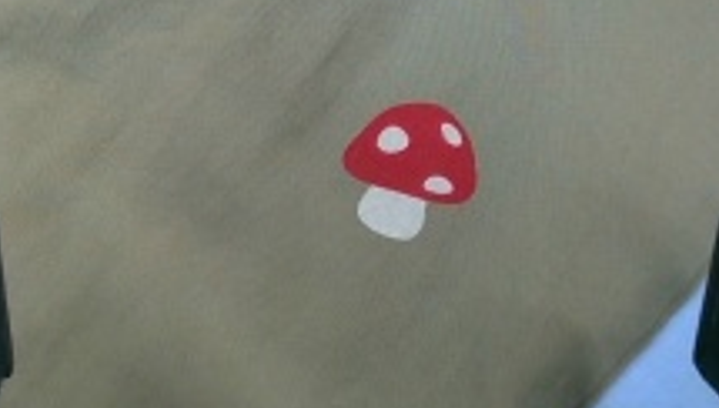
Depth of the spot at pixel (409, 389) from the viewer?
A: 25.7 centimeters
B: 11.8 centimeters
Answer: B
Camera distance of the spot at pixel (229, 225)?
A: 20.8 centimeters
B: 12.7 centimeters
Answer: B
Please compute the straight-line distance between the mushroom @ (409, 168) and the spot at pixel (409, 389).
A: 3.9 centimeters
B: 6.0 centimeters
Answer: A
Of the spot at pixel (158, 35) and the spot at pixel (235, 392), which is a longer way from the camera?
A: the spot at pixel (235, 392)
B: the spot at pixel (158, 35)
Answer: B
Roughly how far is the spot at pixel (229, 225) from the spot at pixel (309, 389) in the actual scene?
A: 2.1 centimeters
B: 1.4 centimeters
C: 3.2 centimeters
D: 1.0 centimeters
Answer: C
